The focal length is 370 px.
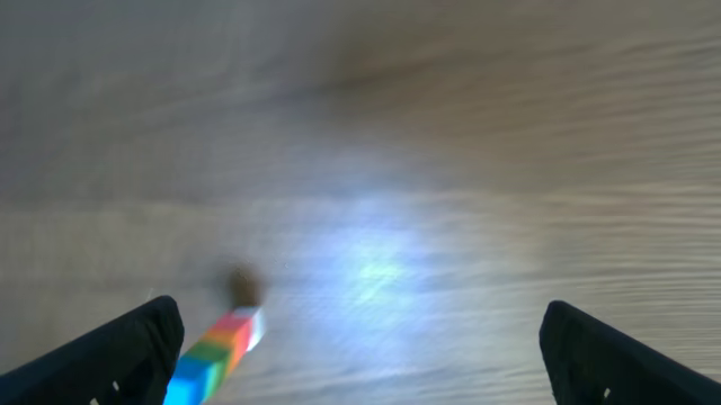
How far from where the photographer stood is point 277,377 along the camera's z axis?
1.139 ft

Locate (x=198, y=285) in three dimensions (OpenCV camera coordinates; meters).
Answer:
(-0.151, 0.073, 0.341)

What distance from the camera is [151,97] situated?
0.322 m

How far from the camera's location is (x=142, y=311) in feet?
0.286

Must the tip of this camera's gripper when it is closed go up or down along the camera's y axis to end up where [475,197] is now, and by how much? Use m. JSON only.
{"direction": "up", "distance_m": 0.037}

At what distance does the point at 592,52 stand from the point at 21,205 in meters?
0.523

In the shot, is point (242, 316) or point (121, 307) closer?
point (242, 316)

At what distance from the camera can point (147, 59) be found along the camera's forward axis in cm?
31.8

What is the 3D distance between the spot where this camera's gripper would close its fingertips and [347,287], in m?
0.239

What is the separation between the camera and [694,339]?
0.319 metres

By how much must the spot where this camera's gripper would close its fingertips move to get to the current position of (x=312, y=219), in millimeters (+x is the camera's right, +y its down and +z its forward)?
(-43, -17, 229)

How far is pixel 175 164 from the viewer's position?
329 millimetres

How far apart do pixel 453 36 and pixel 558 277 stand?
0.736 feet

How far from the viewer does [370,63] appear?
0.307 metres

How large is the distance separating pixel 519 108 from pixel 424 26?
0.104 m

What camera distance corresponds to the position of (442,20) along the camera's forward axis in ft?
0.982

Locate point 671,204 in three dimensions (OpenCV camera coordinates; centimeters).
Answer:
(26.2, -0.2, 30.7)

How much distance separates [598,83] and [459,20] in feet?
0.412

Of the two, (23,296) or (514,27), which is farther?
(23,296)

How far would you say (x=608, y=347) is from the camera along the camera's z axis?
0.069 m

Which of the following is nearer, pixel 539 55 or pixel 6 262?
pixel 539 55

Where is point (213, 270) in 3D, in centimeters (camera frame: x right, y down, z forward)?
(-13.6, 5.9, 33.8)

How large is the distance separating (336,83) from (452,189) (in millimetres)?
134

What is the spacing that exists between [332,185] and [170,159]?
0.148 m

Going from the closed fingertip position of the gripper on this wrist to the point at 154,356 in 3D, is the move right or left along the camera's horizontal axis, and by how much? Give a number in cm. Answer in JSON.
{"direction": "left", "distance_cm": 5.1}
